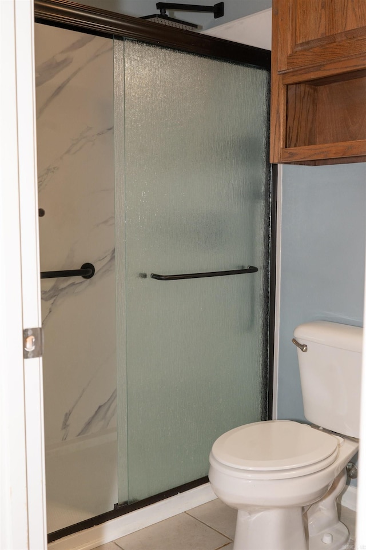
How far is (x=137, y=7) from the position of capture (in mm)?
2664

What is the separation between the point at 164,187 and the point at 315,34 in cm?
73

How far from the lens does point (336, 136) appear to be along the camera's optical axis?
2.09 metres

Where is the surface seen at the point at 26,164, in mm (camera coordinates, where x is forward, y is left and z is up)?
(1143, 320, 225)

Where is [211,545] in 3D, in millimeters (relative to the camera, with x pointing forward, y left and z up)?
(2051, -104, -993)

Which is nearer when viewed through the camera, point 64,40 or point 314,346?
point 314,346

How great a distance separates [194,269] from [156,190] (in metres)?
0.36

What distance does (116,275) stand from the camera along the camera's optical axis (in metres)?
2.02

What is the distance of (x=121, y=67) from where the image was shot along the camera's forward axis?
1931 mm

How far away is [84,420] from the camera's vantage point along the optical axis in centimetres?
269

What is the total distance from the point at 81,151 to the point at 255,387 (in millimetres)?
1356

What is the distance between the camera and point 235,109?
2283mm

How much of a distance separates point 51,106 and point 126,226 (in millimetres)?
887

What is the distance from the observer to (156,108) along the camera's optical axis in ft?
6.67

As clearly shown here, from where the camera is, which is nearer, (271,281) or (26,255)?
(26,255)

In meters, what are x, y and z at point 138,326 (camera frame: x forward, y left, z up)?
(2.08, 0.17, -0.19)

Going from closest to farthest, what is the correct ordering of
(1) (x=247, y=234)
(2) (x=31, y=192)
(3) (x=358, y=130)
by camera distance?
1. (2) (x=31, y=192)
2. (3) (x=358, y=130)
3. (1) (x=247, y=234)

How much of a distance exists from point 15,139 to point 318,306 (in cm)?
156

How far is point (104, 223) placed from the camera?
107 inches

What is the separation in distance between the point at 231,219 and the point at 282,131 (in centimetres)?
46

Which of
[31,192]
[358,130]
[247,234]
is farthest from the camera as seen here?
[247,234]

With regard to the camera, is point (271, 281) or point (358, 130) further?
point (271, 281)

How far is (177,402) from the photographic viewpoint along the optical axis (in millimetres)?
2232
